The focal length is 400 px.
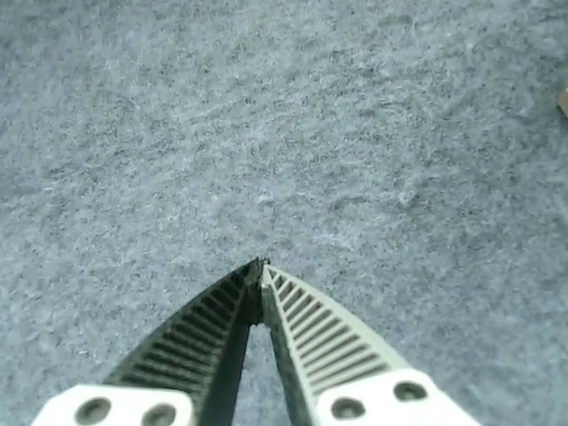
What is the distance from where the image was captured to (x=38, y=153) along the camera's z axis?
0.19 metres

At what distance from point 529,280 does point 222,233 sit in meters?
0.11

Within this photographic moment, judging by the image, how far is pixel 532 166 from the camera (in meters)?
0.15

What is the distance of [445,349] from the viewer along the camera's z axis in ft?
0.46

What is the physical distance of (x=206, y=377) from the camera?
80 millimetres

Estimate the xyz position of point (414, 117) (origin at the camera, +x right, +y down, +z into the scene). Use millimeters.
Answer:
(51, -37, 157)

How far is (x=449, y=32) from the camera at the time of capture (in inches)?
6.29

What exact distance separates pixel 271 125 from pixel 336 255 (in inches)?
2.38

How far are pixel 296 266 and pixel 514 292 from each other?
77 mm

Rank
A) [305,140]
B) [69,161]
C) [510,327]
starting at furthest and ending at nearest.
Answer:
[69,161] > [305,140] > [510,327]

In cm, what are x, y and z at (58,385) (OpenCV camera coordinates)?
(-9.4, 7.2, 16.7)

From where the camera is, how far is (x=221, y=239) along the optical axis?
164 mm

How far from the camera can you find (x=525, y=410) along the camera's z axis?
0.13m

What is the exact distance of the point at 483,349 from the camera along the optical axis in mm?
139

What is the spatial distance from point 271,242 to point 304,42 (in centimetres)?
8.7

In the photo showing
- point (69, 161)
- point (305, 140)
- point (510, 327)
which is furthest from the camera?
point (69, 161)

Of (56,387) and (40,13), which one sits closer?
(56,387)

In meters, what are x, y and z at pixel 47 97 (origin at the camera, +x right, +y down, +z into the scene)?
(-0.113, -0.055, 0.192)

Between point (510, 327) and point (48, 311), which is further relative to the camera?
point (48, 311)

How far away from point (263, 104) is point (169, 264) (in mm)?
78

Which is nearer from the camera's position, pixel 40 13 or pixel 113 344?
pixel 113 344

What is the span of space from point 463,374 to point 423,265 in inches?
1.53

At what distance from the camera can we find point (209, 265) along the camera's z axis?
0.535 ft
